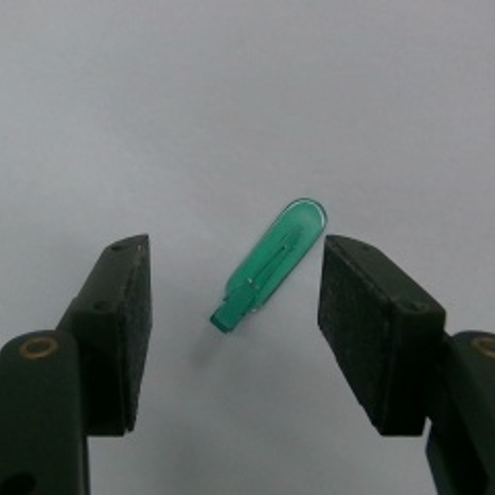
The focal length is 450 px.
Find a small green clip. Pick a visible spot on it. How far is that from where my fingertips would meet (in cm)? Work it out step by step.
Where the fingertips would meet: pixel (236, 273), depth ~ 11.2 cm
Small green clip: pixel (287, 240), depth ~ 15.2 cm
Ahead = object depth - fingertip depth = 15.2 - 11.2 = 4.0 cm
Right of the fingertips ~ 2.0 cm
Down from the fingertips ~ -0.9 cm
Distance = sqrt(ahead**2 + right**2 + down**2) = sqrt(4.0**2 + 2.0**2 + (-0.9)**2) = 4.6 cm
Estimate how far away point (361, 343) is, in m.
0.081
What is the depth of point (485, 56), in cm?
15.2
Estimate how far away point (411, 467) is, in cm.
15.0
